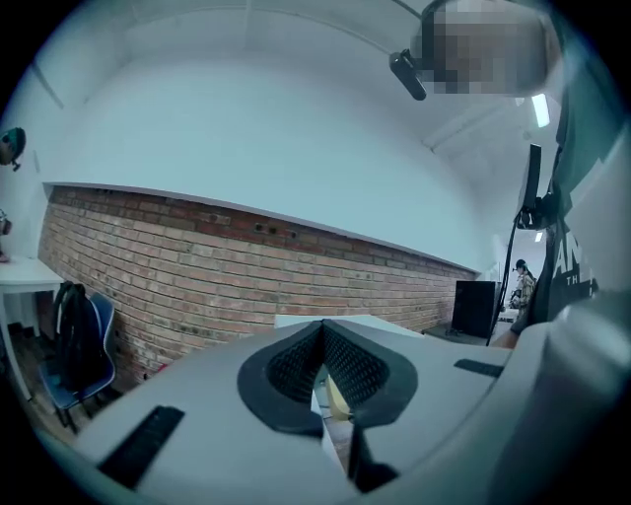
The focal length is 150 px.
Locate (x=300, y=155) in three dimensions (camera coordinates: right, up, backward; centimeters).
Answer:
(-10.3, 53.9, -76.0)

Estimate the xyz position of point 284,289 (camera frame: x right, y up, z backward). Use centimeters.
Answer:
(-18.4, -21.5, -78.0)

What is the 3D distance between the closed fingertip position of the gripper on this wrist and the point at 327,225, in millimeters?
689

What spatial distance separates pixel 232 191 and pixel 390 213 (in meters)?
0.979

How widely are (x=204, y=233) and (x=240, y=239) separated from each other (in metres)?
0.194

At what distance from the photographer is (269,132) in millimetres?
705

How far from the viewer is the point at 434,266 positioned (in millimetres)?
1376

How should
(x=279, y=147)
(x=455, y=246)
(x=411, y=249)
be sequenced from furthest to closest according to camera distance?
(x=455, y=246), (x=411, y=249), (x=279, y=147)

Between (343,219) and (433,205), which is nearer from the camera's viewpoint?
(343,219)

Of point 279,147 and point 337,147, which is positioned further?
point 337,147

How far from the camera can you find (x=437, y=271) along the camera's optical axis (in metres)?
1.395

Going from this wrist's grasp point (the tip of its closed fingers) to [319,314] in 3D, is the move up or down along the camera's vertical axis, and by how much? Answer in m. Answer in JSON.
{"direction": "down", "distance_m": 0.326}

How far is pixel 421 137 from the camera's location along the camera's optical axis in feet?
4.781

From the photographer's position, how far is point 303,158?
2.508 ft

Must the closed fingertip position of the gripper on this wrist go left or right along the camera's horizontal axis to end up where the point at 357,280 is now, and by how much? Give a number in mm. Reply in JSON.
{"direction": "right", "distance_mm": 251}

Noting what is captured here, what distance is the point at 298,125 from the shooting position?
30.71 inches

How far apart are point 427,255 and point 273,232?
4.130ft

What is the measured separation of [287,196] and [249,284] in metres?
0.486

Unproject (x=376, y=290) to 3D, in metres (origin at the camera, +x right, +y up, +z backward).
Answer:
(0.416, -0.293, -1.013)

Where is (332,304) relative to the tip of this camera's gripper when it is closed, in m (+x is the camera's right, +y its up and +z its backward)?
(0.080, -0.279, -0.764)

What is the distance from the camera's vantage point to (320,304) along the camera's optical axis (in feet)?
2.775

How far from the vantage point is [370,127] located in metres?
1.043

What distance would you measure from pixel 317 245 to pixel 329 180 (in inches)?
15.07

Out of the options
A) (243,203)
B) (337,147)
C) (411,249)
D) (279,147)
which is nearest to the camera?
(243,203)

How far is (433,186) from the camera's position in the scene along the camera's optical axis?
131.9cm

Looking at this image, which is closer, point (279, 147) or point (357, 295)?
point (279, 147)

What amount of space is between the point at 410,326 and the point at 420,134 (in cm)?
234.9
